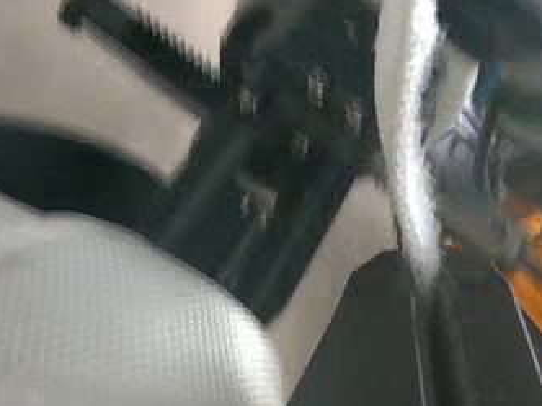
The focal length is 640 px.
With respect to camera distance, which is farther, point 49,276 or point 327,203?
point 327,203

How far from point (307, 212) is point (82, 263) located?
0.199 feet

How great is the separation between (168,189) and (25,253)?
0.05 m

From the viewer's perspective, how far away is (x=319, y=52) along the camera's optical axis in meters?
0.13

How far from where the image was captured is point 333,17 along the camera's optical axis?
126 mm

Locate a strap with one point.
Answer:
(408, 49)

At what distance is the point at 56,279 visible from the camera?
0.09m

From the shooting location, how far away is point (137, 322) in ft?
0.28

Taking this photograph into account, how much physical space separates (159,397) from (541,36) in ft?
0.24

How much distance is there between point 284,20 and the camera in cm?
13.0

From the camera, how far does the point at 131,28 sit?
156mm

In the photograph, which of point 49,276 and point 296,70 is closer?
point 49,276

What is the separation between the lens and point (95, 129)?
193mm

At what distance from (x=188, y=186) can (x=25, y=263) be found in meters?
0.05

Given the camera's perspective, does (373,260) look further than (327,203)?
No

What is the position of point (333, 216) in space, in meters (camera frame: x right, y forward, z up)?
(0.015, 0.148, -0.003)

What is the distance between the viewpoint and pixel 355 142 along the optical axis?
0.433ft

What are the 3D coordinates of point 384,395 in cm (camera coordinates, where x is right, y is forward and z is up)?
(1.1, 6.1, -1.9)
